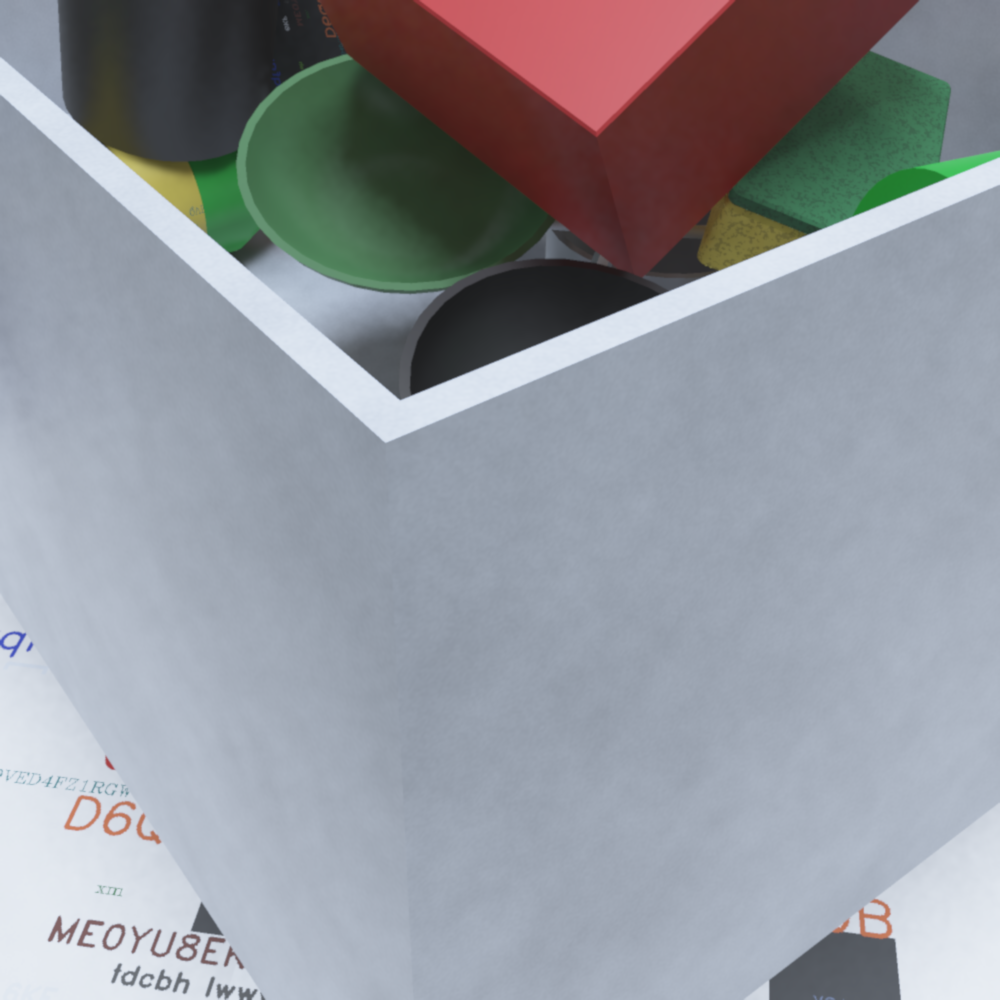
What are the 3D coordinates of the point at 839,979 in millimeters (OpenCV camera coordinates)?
(87, 123, 339)

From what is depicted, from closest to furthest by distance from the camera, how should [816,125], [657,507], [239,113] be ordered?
[657,507]
[816,125]
[239,113]

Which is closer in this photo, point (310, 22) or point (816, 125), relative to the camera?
point (816, 125)

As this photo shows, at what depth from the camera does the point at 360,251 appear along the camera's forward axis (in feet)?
1.49

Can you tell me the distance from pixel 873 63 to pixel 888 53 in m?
0.09

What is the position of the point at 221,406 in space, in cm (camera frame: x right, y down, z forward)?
(-4.0, -1.3, 18.8)

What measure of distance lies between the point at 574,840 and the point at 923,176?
22.4cm

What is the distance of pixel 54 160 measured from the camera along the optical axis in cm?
20.9

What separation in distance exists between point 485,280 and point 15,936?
22.1cm

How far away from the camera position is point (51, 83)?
2.338 ft

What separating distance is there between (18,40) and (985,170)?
61.6 centimetres

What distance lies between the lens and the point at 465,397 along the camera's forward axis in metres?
0.15

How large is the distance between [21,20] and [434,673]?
0.62 meters

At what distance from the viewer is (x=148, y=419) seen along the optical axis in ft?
0.72

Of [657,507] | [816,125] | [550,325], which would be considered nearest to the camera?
[657,507]

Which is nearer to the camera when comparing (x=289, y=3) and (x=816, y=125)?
(x=816, y=125)

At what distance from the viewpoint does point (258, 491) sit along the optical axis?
0.19 metres

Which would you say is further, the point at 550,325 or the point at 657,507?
the point at 550,325

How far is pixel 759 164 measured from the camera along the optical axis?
42.4 cm

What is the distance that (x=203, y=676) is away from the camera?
0.844ft

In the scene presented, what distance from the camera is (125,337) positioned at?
21.4 cm

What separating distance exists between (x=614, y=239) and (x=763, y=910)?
0.20 metres

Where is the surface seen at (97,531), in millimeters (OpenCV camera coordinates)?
(-87, 7, 285)
